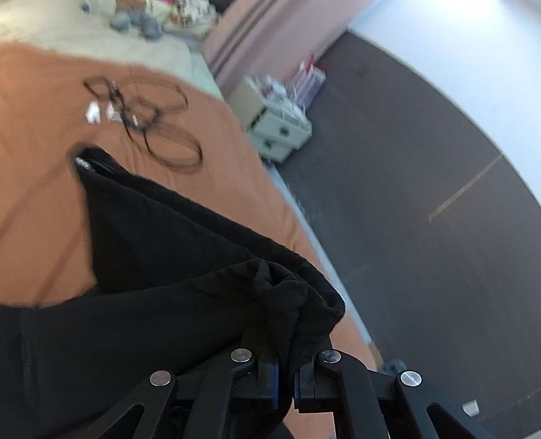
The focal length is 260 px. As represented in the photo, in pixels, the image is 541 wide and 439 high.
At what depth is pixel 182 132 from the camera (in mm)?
560

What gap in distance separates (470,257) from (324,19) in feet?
4.784

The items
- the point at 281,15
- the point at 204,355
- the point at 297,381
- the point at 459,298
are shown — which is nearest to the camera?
the point at 297,381

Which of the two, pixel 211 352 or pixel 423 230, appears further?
pixel 423 230

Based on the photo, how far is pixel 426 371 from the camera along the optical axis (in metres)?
0.903

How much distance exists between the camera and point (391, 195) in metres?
1.121

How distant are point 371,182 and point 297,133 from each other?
50.3 cm

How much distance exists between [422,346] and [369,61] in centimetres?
152.2

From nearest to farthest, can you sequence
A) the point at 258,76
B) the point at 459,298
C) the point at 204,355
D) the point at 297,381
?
1. the point at 297,381
2. the point at 204,355
3. the point at 459,298
4. the point at 258,76

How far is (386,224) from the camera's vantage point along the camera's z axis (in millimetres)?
1127

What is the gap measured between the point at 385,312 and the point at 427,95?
3.577ft

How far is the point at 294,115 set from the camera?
136.5 centimetres

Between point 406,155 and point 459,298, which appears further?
point 406,155

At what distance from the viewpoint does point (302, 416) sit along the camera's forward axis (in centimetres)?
30.7

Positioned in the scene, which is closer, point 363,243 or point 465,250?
point 465,250

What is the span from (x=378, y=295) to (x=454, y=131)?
2.829 feet

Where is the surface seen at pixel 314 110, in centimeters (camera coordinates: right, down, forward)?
(25.3, -65.3, 143.8)

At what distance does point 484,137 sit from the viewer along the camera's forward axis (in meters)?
0.837

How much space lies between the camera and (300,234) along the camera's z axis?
0.644m

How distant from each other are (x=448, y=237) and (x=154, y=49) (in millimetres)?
1475

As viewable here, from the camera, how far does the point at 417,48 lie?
1050 mm

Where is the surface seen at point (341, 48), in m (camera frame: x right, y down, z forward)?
(0.425, -1.079, 1.326)

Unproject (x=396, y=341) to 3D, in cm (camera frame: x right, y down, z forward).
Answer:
(58.8, 56.5, 102.4)
